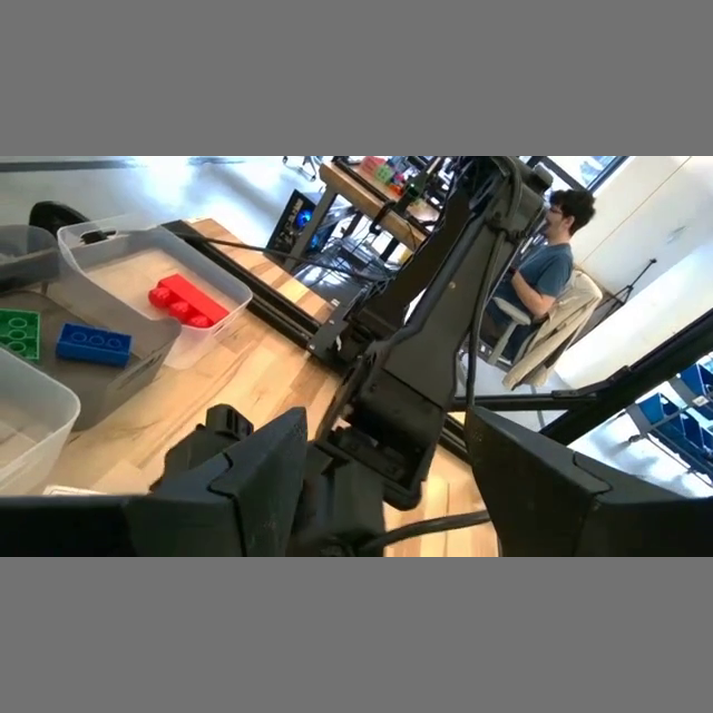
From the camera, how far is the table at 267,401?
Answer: 0.50 meters
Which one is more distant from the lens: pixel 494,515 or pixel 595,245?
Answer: pixel 595,245
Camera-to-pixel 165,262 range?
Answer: 0.56 meters
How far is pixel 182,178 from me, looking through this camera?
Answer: 2.65 meters
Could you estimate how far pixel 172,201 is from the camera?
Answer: 2.36 meters
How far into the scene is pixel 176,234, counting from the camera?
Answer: 0.61 meters
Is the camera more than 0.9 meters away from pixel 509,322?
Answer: yes
